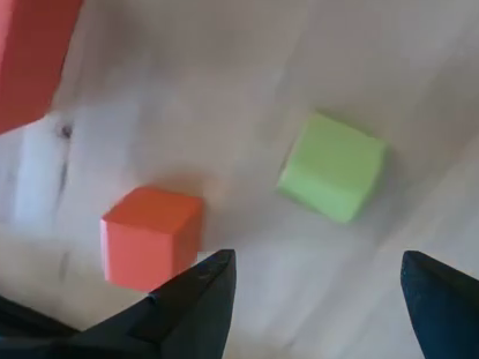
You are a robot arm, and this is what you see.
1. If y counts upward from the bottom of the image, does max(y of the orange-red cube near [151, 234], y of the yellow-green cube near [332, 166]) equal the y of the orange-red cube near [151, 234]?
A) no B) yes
A
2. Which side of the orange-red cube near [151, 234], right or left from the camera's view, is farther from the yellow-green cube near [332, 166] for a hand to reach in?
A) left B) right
A
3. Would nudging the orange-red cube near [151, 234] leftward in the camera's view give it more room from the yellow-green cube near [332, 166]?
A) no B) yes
B
